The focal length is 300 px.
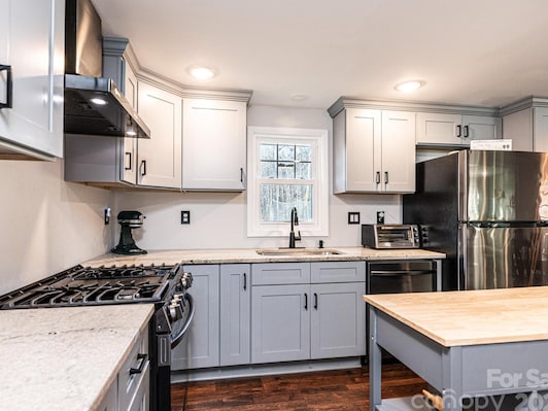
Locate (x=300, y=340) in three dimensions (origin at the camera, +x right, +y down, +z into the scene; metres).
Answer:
(0.20, 1.04, 2.31)

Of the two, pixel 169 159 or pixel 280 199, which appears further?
pixel 280 199

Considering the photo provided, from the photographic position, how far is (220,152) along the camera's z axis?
100.0 inches

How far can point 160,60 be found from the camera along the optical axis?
205 cm

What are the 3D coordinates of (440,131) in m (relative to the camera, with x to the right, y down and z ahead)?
(1.59, -0.71, 2.96)

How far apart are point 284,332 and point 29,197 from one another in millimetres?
1832

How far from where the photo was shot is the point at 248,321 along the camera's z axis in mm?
2237

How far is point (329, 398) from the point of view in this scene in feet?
6.61

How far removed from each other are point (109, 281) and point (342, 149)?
2.19 m

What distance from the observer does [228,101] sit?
2.57 metres

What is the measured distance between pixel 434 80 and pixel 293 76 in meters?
1.12

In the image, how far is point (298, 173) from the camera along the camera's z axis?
3.05 m

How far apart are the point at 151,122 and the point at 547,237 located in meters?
3.27

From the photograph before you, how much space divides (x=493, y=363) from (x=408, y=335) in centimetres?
27

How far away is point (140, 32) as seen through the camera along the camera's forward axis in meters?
1.75

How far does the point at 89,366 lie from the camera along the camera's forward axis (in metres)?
0.66

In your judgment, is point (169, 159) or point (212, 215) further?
point (212, 215)

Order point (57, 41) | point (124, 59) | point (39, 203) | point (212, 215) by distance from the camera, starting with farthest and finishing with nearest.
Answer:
point (212, 215)
point (124, 59)
point (39, 203)
point (57, 41)

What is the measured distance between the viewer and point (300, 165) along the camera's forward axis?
10.0 feet

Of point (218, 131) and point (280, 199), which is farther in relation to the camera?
point (280, 199)

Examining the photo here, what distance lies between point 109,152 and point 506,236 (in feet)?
9.80

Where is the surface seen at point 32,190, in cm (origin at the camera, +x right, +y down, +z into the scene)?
(-115, -7, 139)

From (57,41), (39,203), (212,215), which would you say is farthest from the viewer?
(212,215)
